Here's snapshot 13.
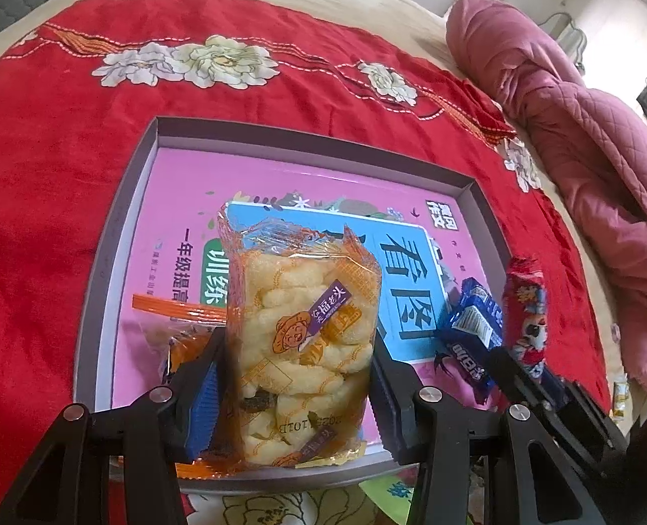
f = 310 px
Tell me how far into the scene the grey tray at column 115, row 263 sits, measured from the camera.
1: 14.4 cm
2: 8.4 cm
1: 14.4 cm

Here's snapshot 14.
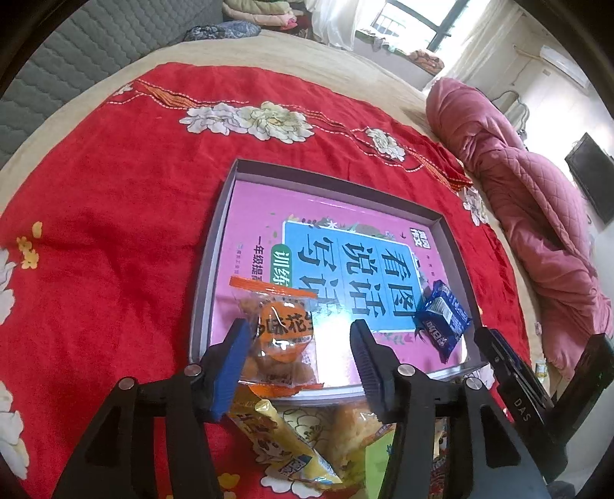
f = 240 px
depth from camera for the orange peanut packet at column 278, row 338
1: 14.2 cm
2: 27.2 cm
1: 14.2 cm

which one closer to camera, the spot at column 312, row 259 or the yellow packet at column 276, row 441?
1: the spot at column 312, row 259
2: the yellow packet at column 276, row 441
2: the yellow packet at column 276, row 441

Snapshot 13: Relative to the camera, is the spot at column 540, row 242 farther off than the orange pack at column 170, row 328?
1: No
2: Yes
2: Yes

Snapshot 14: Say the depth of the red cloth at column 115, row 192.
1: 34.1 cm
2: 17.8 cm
2: 17.8 cm

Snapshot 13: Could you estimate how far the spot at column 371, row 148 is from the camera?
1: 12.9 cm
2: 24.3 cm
2: 24.3 cm

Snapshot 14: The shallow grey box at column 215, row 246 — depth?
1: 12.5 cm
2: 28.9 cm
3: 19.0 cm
3: 19.0 cm

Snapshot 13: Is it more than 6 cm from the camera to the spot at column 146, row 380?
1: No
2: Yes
2: Yes

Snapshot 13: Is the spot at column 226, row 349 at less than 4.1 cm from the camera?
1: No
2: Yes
1: No

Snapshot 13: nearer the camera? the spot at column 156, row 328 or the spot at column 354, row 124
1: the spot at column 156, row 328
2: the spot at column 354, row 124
1: the spot at column 156, row 328

